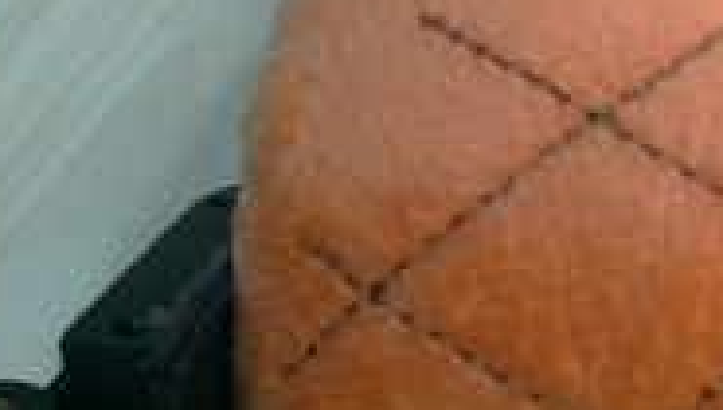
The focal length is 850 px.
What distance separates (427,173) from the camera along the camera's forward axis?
6.4cm

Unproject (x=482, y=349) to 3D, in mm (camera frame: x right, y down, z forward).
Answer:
(9, 10, 61)

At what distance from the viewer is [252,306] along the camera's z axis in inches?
2.86

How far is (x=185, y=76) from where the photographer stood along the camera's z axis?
7.17 inches

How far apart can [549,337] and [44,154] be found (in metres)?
0.142

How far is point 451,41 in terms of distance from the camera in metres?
0.066

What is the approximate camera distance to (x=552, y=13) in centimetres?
6.3

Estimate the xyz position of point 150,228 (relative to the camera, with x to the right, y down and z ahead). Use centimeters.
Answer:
(-3.9, 0.4, 17.3)

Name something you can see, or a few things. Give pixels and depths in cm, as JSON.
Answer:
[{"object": "plush drumstick", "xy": [635, 255], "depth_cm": 5.8}]

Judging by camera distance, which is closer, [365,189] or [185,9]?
[365,189]

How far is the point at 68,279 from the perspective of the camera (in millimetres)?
172

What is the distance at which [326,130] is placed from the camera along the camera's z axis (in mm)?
69

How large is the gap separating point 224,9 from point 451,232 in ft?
0.443

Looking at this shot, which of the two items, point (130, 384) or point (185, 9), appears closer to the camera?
point (130, 384)

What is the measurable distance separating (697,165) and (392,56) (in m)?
0.025

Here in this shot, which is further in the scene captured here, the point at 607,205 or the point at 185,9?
the point at 185,9

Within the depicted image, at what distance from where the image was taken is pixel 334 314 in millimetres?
67
